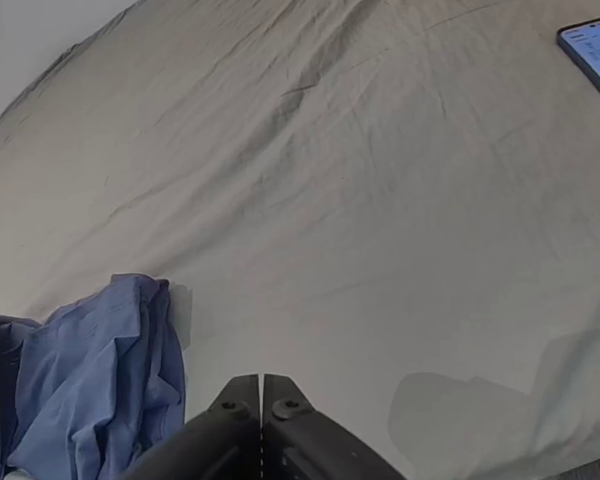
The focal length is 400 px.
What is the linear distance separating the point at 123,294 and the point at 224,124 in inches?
8.93

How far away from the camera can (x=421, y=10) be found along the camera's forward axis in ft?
1.24

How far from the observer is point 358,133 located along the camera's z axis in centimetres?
32.4

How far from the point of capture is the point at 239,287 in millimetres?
297

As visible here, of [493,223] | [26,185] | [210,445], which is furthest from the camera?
[26,185]

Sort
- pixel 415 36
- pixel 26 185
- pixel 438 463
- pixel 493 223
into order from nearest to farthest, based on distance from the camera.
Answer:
pixel 438 463 → pixel 493 223 → pixel 415 36 → pixel 26 185

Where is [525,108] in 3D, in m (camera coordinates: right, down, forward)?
(0.169, -0.093, 0.258)

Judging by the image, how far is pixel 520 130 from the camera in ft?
0.83

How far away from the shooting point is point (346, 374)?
0.741ft

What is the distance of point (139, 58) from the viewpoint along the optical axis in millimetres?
754

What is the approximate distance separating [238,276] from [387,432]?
16.0cm

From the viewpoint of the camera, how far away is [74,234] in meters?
0.46

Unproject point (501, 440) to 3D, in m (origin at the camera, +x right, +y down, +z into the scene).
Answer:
(0.099, 0.099, 0.167)

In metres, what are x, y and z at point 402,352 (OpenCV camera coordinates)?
(0.058, 0.064, 0.218)

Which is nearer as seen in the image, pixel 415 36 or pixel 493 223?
pixel 493 223

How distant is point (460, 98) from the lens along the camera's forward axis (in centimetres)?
29.1

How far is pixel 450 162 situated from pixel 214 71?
0.38 meters

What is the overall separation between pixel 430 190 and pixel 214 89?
1.110 ft

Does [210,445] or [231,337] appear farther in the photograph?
[231,337]

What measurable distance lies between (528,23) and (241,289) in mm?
348

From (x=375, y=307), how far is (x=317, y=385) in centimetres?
5.8

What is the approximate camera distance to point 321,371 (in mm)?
234

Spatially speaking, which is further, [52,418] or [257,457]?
[52,418]
